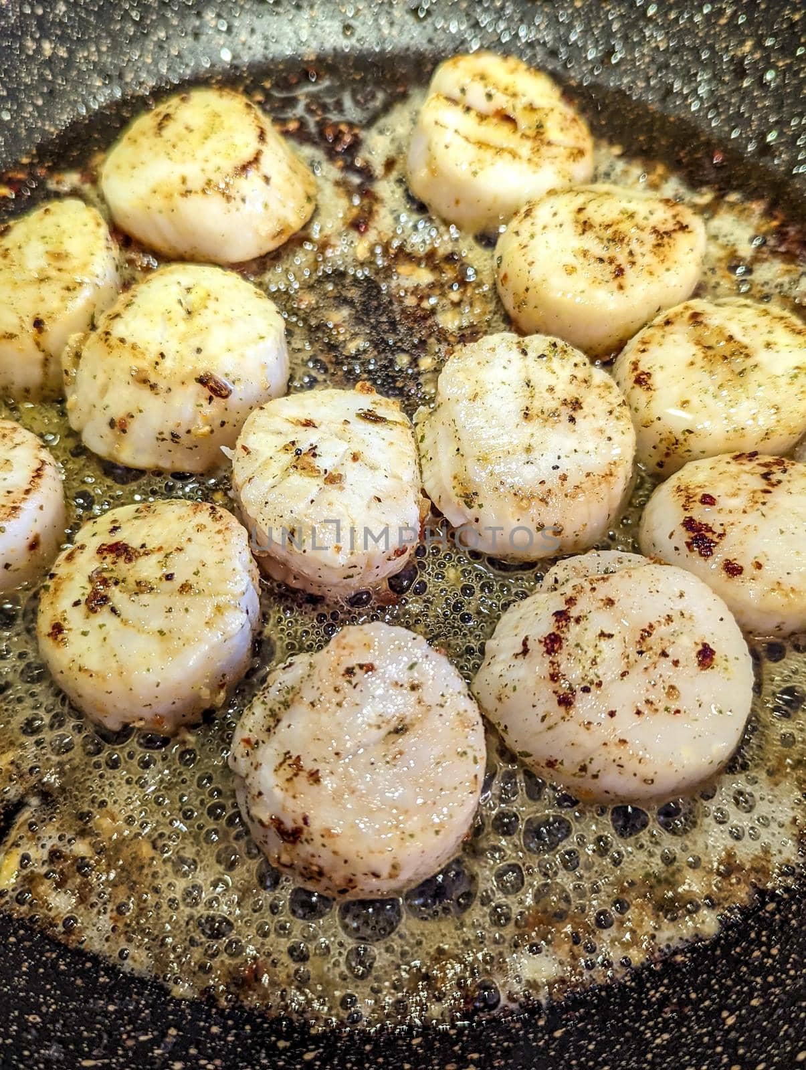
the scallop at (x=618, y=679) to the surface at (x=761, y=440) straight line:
5.9 centimeters
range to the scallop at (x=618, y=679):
18.3 centimeters
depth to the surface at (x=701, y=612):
18.9 centimeters
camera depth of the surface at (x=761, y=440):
21.2 centimeters
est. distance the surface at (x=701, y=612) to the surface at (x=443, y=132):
11.9 centimeters
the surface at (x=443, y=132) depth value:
24.2 centimeters
